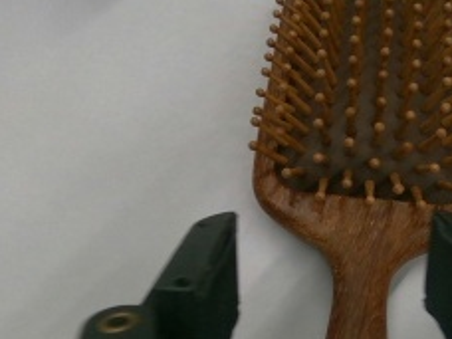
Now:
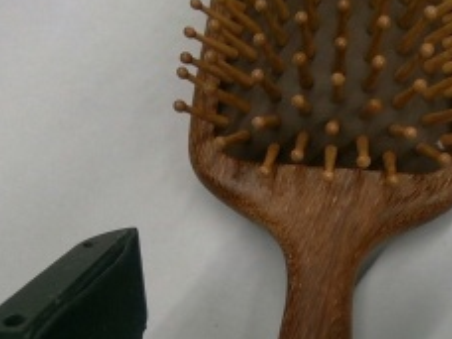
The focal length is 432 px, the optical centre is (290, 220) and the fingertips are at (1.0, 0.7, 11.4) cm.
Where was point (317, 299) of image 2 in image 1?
[359, 301]
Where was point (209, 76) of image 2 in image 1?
[271, 125]
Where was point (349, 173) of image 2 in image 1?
[383, 202]
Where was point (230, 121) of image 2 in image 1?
[289, 160]
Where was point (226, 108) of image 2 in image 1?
[286, 149]
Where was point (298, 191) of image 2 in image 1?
[342, 215]
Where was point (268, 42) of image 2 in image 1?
[324, 100]
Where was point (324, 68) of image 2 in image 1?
[365, 121]
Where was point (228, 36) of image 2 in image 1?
[291, 95]
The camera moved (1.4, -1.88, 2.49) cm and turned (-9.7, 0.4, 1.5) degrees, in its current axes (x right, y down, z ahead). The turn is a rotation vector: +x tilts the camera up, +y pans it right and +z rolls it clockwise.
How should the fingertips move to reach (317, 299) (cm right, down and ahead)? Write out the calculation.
In image 1: (359, 301)
Lens distortion: small
With the camera's turn undone = (359, 301) rotated by (9.7, -0.4, -1.5) degrees = (356, 225)
Shift in y = 225 - 299 = -74 px
Pixels from centre = 225 - 220 = 5 px
Depth = (focal length · move down - pixels from centre · move ahead) / shift = (432 · (-1.88) - 5 · 2.49) / (-74) = (-812.16 - 12.45) / (-74) = -824.61 / (-74) = 11.1 cm
Right of the camera = (x - centre x) · depth / focal length = (317 - 290) · 11.1 / 432 = 0.7 cm
Down from the camera = (y - centre y) · depth / focal length = (299 - 220) · 11.1 / 432 = 2.0 cm
From the fingertips = (right, down, depth) - fingertips = (0.7, 2.0, 11.1) - (1.0, 0.7, 11.4) = (-0.3, 1.3, -0.3) cm
Between the fingers? maybe
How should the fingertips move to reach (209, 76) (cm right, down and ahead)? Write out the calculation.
In image 1: (271, 125)
Lens distortion: small
With the camera's turn undone = (271, 125) rotated by (9.7, -0.4, -1.5) degrees = (263, 45)
Shift in x = 263 - 209 = 54 px
Pixels from centre = 263 - 290 = -27 px
Depth = (focal length · move right - pixels from centre · move ahead) / shift = (432 · 1.4 - (-27) · 2.49) / 54 = (604.8 - (-67.23)) / 54 = 672.03 / 54 = 12.4 cm
Right of the camera = (x - centre x) · depth / focal length = (209 - 290) · 12.4 / 432 = -2.3 cm
Down from the camera = (y - centre y) · depth / focal length = (76 - 220) · 12.4 / 432 = -4.1 cm
From the fingertips = (right, down, depth) - fingertips = (-2.3, -4.1, 12.4) - (1.0, 0.7, 11.4) = (-3.3, -4.8, 1.0) cm
Between the fingers? no
